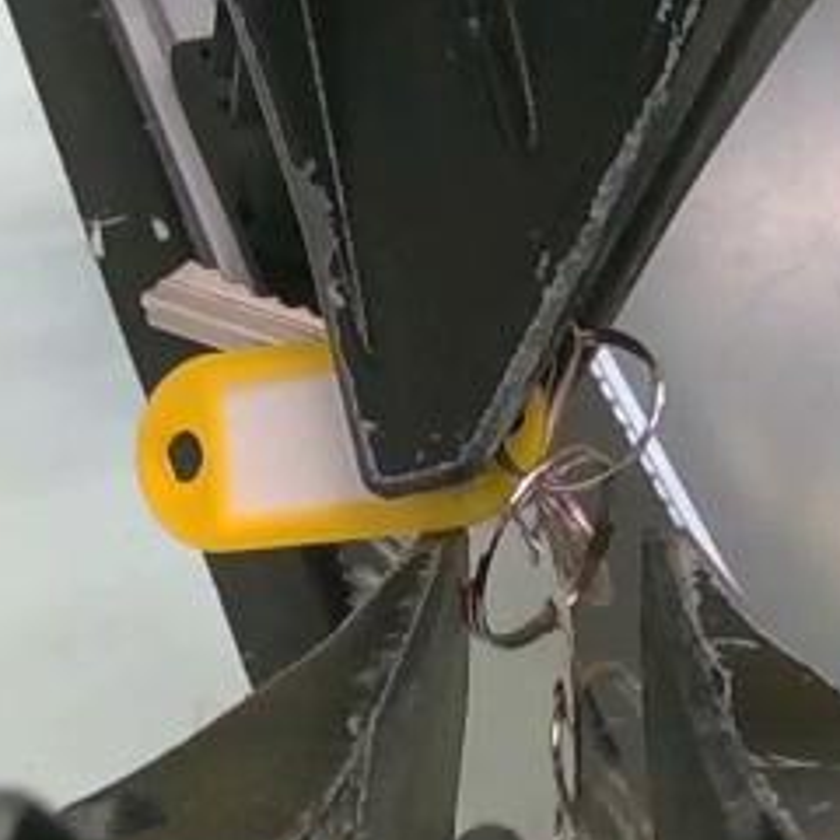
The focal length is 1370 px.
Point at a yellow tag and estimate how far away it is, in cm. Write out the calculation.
Location: (246, 460)
Opposite edges: (312, 341), (333, 539)
Size in the image = sqrt((333 - 312)**2 + (539 - 341)**2) = 199 px
Physical size ~ 2.1 cm
Distance from the camera = focal length * physical size / size in the image = 1370 * 2.1 / 199 = 14.5 cm
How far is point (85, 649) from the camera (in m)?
0.43
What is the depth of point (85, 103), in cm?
54.9
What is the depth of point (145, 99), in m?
0.56
